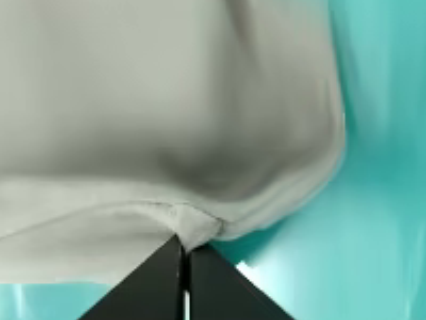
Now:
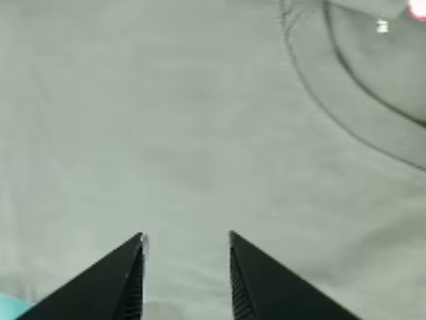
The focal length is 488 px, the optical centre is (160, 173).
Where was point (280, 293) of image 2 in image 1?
on the gripper
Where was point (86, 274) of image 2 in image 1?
on the gripper
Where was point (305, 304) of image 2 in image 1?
on the gripper
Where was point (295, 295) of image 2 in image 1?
on the gripper
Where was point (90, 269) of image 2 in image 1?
on the gripper
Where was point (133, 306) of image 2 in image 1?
on the gripper
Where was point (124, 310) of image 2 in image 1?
on the gripper
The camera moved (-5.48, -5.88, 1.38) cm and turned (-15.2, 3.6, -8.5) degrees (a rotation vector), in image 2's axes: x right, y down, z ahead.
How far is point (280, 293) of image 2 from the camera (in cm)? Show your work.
Same point in image 1: it moves with the camera, so can't triangulate
Estimated depth ≈ 11.7 cm
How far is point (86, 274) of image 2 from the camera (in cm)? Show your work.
Same point in image 1: it moves with the camera, so can't triangulate
Estimated depth ≈ 13.2 cm
